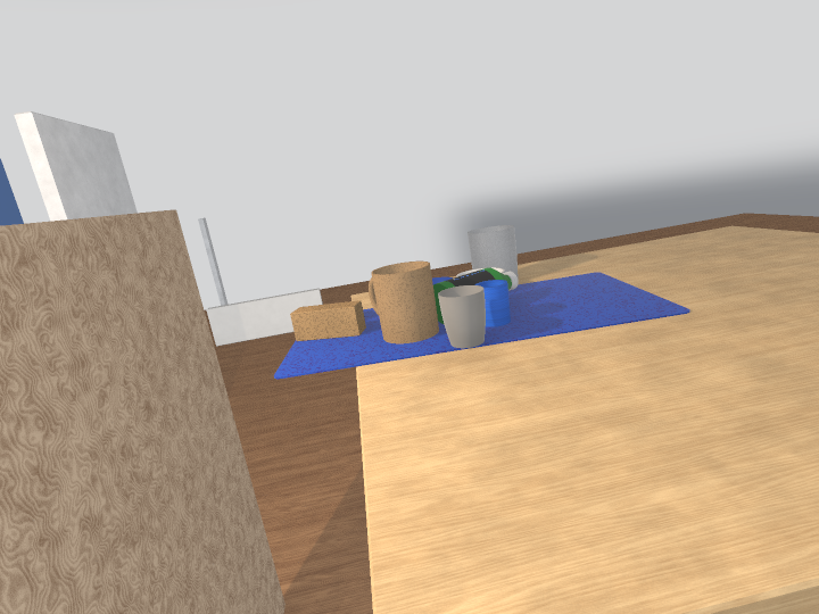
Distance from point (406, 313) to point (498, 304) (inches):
5 inches
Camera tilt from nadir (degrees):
76°
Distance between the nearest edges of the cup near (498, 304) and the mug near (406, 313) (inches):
2 inches
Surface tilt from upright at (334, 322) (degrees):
0°
